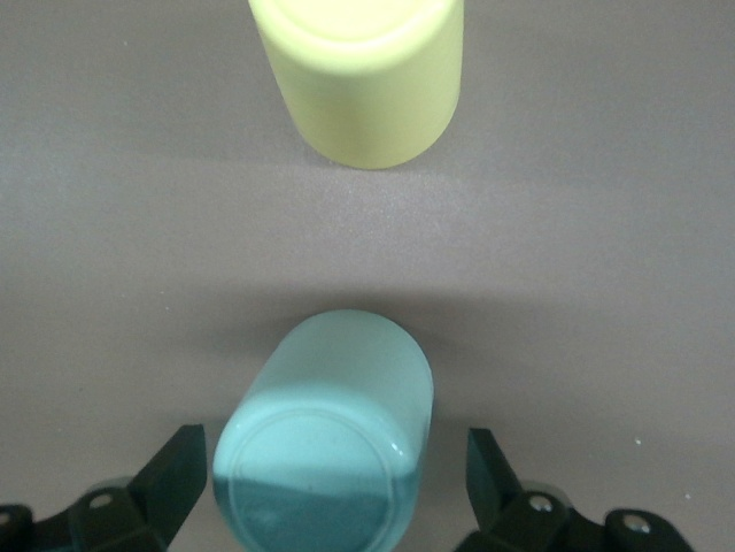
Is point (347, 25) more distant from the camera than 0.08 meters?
Yep
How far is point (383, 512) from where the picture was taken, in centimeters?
Somewhere near 11.6 centimeters.
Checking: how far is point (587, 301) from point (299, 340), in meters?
I get 0.122 meters.
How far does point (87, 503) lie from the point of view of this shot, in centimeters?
10.5 centimeters, roughly.
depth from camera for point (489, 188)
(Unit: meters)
The camera is 0.189 meters from point (489, 188).
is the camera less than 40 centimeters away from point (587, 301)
Yep
